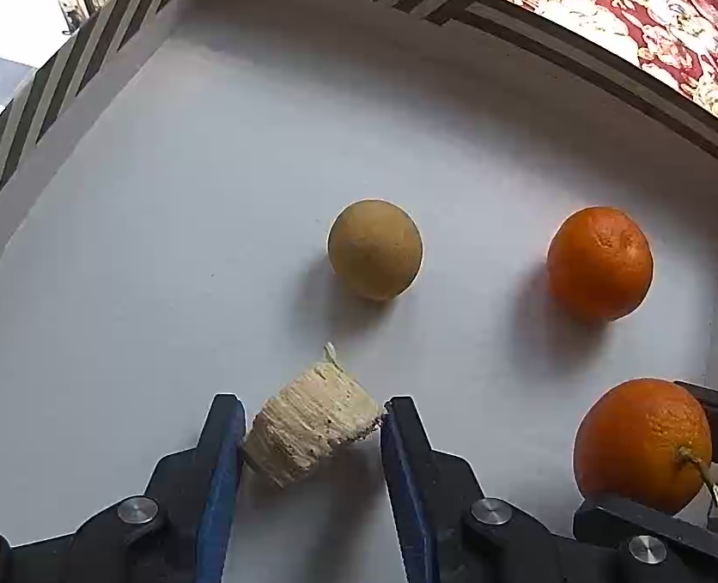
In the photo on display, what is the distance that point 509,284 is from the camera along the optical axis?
0.151 metres

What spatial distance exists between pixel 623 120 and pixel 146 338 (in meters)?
0.169

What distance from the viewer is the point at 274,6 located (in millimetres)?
175

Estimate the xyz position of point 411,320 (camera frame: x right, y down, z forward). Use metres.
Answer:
(0.014, 0.008, 0.144)

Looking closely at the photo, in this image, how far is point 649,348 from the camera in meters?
0.149

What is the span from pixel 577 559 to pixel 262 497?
0.259 ft

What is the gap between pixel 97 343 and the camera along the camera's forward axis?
0.430ft

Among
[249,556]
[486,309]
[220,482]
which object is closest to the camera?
[220,482]

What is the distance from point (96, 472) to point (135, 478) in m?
0.011

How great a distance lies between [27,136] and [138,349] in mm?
71

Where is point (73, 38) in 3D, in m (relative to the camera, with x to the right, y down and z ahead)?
(-0.082, -0.074, 0.125)

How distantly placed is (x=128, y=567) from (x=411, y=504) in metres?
0.048

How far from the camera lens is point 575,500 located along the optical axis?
0.429ft

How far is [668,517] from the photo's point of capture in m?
0.080

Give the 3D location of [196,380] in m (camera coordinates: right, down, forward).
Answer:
(-0.042, 0.023, 0.131)

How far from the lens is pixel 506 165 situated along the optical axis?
16.5 cm

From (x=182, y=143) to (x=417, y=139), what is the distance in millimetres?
75

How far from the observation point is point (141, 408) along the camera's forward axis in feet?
0.416

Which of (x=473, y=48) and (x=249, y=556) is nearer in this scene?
(x=249, y=556)

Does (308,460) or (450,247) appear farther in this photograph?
(450,247)

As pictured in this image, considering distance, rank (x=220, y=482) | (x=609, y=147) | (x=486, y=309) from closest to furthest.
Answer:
(x=220, y=482) < (x=486, y=309) < (x=609, y=147)

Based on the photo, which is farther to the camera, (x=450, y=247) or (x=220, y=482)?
(x=450, y=247)

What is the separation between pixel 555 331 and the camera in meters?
0.147
